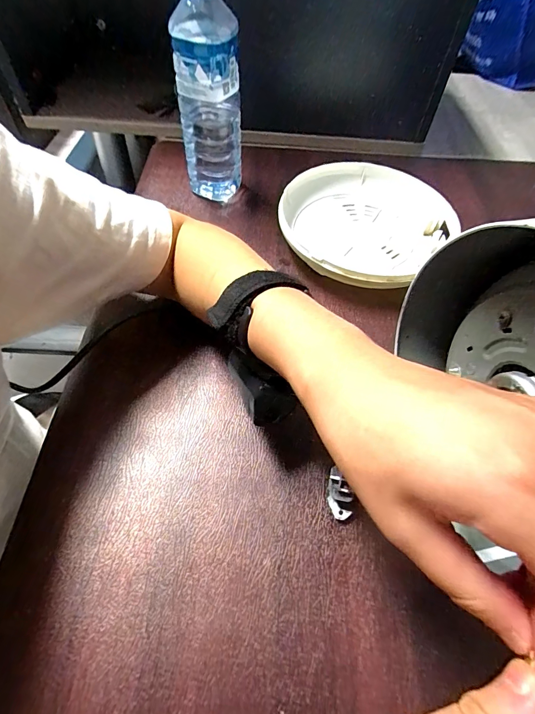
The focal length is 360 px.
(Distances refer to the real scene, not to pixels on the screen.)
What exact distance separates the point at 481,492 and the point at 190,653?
0.215 meters

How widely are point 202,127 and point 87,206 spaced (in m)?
0.238

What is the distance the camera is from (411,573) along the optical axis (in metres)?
0.253

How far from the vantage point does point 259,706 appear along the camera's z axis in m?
0.213

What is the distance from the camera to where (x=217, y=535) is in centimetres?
26.2

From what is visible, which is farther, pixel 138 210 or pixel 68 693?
pixel 138 210

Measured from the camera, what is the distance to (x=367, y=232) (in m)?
0.444

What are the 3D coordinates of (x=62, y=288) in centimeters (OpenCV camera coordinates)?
(-15.0, -5.0, 26.6)

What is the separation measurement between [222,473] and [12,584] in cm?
15.8

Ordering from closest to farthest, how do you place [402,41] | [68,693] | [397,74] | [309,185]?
1. [68,693]
2. [309,185]
3. [402,41]
4. [397,74]

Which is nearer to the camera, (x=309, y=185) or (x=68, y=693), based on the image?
(x=68, y=693)

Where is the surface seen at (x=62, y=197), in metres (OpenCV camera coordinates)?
(-0.131, -0.102, 0.234)

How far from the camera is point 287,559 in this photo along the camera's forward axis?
0.256 m

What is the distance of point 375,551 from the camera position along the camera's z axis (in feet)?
0.855

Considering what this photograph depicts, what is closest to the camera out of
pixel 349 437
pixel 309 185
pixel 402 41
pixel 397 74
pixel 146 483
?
pixel 349 437

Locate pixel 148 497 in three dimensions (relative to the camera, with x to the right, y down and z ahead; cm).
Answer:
(-8.9, 10.6, 27.4)

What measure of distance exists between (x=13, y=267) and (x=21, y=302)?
0.030 meters

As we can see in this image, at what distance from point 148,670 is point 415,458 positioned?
218mm

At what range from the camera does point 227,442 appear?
0.300 metres

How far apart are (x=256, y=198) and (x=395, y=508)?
0.441 metres

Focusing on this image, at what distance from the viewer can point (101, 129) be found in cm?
54.5

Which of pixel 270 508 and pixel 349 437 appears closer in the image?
pixel 349 437

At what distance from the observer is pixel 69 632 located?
0.227 meters
